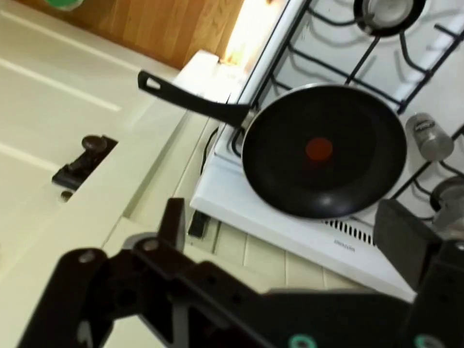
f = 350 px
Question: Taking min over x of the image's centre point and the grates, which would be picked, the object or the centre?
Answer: the centre

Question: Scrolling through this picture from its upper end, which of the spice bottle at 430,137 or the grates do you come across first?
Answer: the grates

